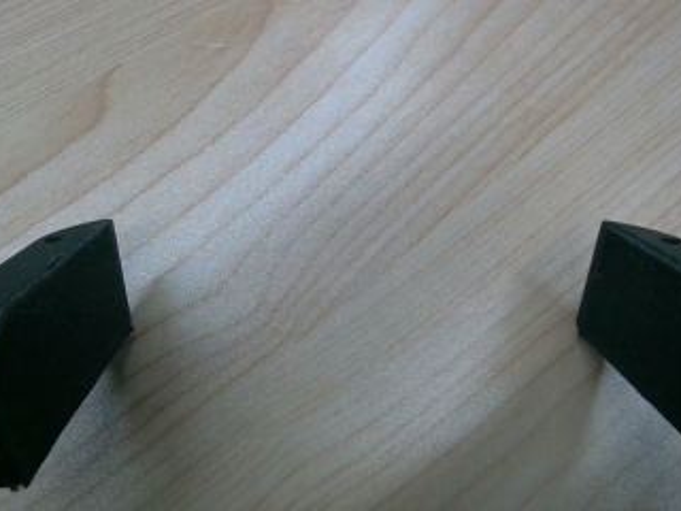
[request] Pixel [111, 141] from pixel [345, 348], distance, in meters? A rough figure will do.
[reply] roughly 0.07 meters
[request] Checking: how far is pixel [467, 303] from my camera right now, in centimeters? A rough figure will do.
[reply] roughly 10 centimeters
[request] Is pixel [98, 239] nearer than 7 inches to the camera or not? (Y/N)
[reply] Y
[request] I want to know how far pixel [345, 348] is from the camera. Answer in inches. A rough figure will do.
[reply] roughly 4 inches
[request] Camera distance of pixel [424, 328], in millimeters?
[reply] roughly 97 millimeters
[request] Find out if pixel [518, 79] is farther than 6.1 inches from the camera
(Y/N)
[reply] N
